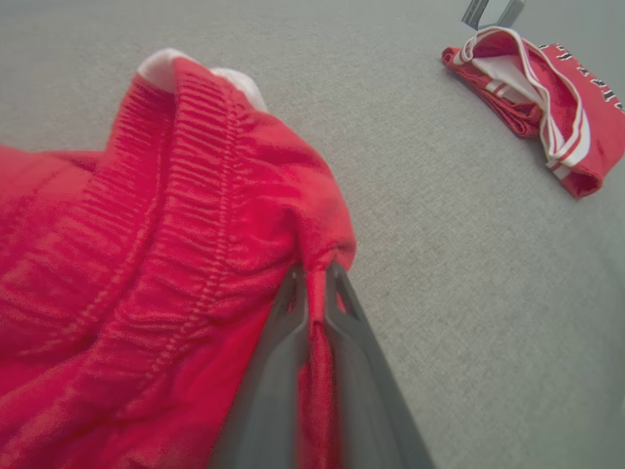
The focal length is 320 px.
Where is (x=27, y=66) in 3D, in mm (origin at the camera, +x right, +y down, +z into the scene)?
(-176, -104, 197)

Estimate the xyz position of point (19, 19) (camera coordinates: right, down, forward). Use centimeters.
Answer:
(-21.5, -15.8, 23.3)

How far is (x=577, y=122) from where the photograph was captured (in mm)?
216

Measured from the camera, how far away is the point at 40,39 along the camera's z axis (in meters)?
0.220

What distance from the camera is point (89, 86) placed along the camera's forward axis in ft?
0.645

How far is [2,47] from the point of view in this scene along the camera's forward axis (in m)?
0.207

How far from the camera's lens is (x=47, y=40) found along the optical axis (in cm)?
22.1

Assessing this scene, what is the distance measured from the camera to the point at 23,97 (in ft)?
0.588

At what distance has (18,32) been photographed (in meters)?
0.221

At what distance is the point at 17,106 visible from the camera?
0.569 ft
